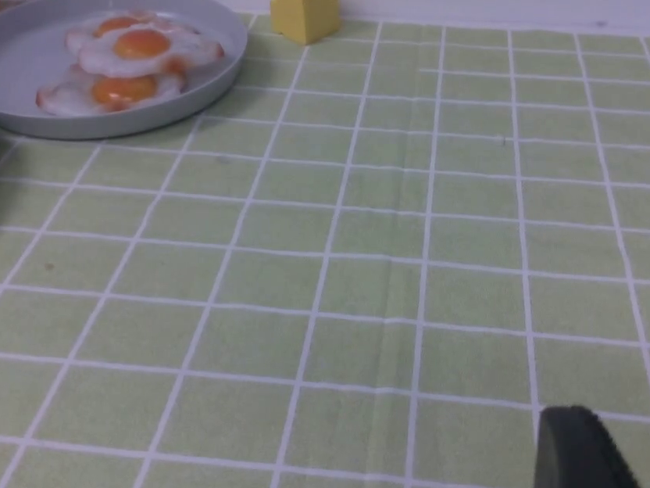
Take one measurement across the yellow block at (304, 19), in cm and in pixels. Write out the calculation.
Physical size ≈ 4.9 cm
Opposite edges: (271, 19), (339, 19)
Size in the image = 339 - 271 = 68 px
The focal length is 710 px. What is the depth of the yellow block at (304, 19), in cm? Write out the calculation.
Distance from the camera = focal length * physical size / size in the image = 710 * 4.9 / 68 = 51.2 cm
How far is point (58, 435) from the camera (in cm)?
26.7
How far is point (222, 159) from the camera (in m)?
0.40
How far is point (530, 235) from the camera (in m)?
0.35
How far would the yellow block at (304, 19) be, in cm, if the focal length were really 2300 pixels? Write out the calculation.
Distance from the camera = focal length * physical size / size in the image = 2300 * 4.9 / 68 = 165.7 cm
